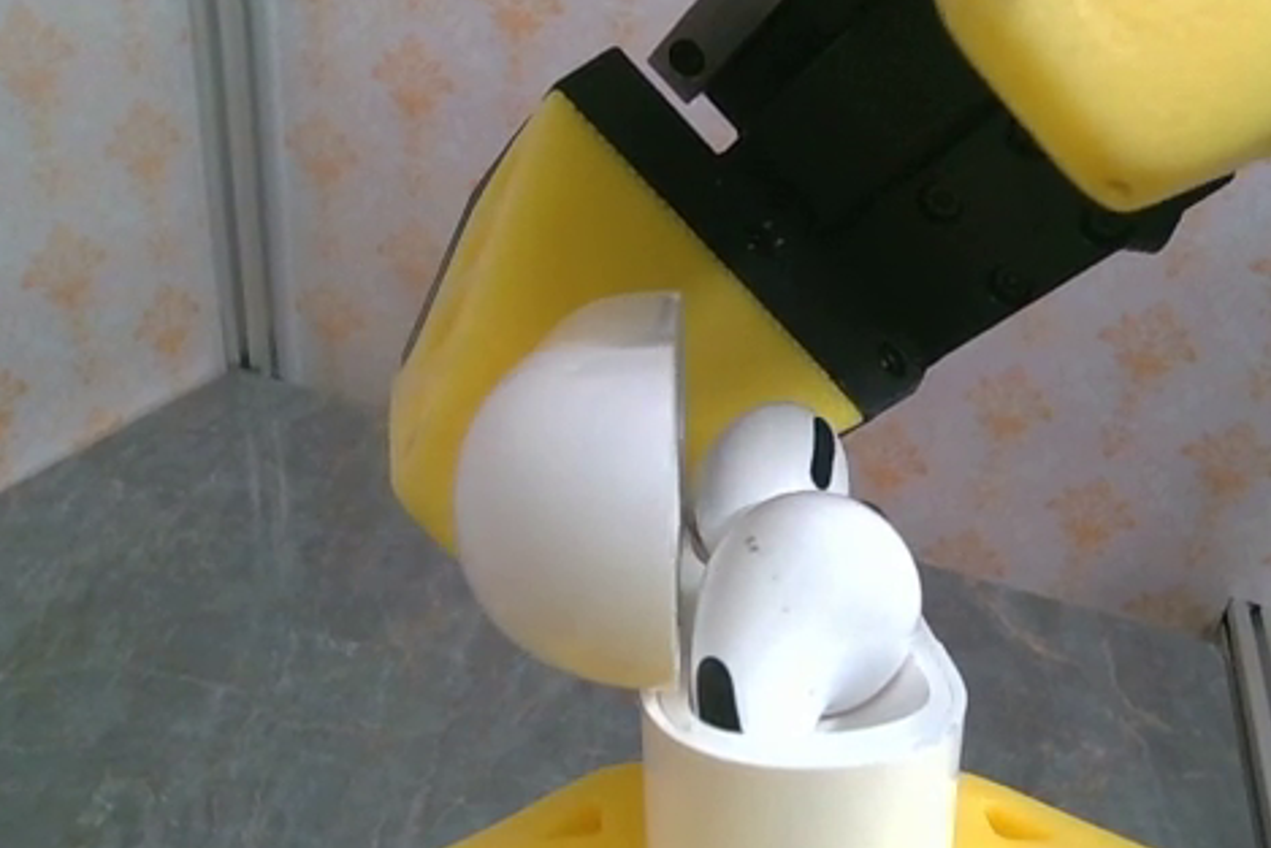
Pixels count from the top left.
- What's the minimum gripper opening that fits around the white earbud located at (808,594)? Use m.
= 0.014
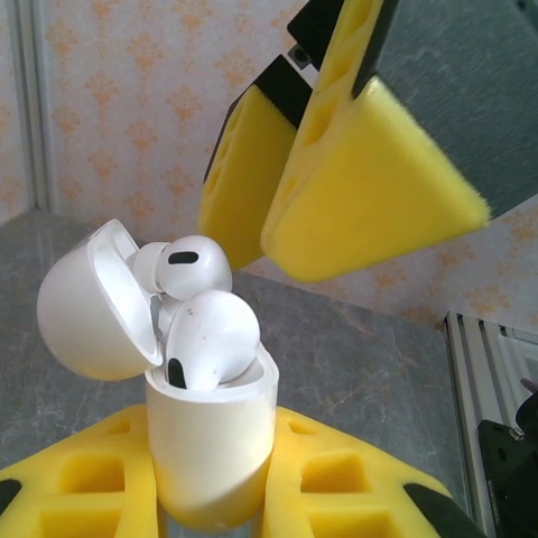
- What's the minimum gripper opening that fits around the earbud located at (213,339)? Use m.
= 0.014
